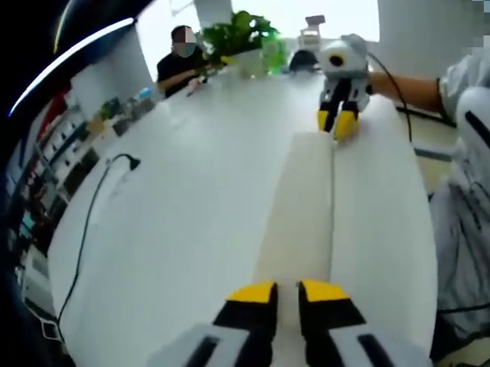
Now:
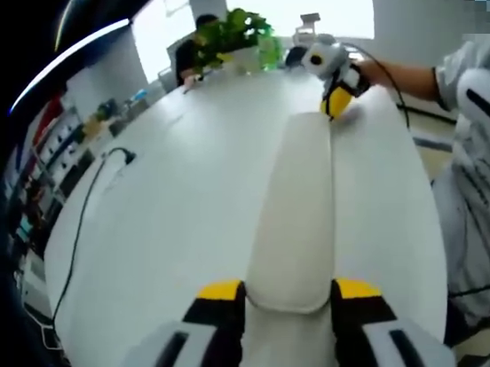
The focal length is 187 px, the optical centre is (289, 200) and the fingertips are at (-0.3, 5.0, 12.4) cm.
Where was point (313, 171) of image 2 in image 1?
[313, 191]
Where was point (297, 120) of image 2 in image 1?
[303, 137]
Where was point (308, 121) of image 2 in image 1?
[313, 140]
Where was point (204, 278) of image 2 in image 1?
[211, 286]
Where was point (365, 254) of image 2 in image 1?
[358, 270]
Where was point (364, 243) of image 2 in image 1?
[358, 259]
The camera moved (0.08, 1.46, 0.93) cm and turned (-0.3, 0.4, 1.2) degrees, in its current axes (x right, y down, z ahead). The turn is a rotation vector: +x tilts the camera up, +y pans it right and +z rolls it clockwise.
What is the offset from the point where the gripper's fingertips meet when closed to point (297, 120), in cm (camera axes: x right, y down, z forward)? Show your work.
Same point in image 1: (303, 137)
Lens distortion: too large to triangulate
Estimated depth ≈ 24.2 cm
Right of the camera ≈ 1.1 cm
Down from the camera ≈ -11.2 cm
Offset = (right, down, depth) - fingertips = (1.1, -11.2, 24.2) - (-0.3, 5.0, 12.4) = (1.4, -16.2, 11.8) cm
Between the fingers? no
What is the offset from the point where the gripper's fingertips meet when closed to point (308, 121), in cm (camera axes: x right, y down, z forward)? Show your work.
Same point in image 1: (313, 140)
Lens distortion: too large to triangulate
Estimated depth ≈ 23.6 cm
Right of the camera ≈ 2.5 cm
Down from the camera ≈ -10.7 cm
Offset = (right, down, depth) - fingertips = (2.5, -10.7, 23.6) - (-0.3, 5.0, 12.4) = (2.8, -15.7, 11.2) cm
Between the fingers? no
